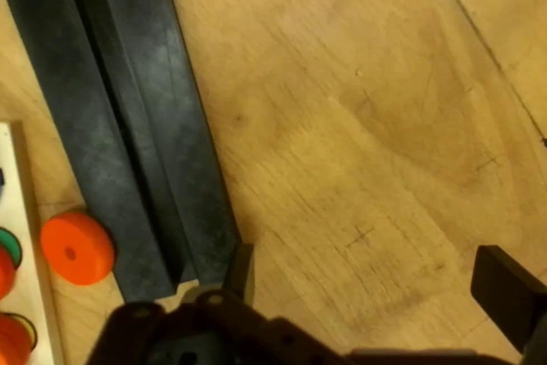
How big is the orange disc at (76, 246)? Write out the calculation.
True size ~ 3.5 cm
Endpoints: (60, 213), (95, 282)
Size in the image = sqrt((95 - 60)**2 + (282 - 213)**2) = 77 px
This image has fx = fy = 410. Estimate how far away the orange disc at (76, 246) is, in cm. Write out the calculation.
Distance from the camera = focal length * true size / size in the image = 410 * 3.5 / 77 = 18.6 cm
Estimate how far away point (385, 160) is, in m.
0.22
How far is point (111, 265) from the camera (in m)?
0.19
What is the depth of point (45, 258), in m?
0.21
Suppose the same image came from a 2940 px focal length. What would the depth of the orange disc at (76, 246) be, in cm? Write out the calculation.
Distance from the camera = focal length * true size / size in the image = 2940 * 3.5 / 77 = 133.6 cm
